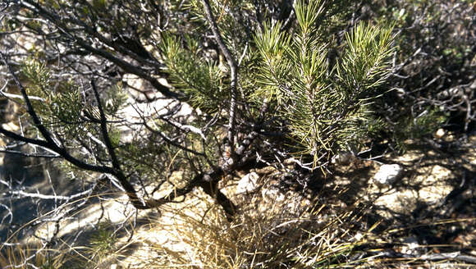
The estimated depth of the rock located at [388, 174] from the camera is 1005 mm.
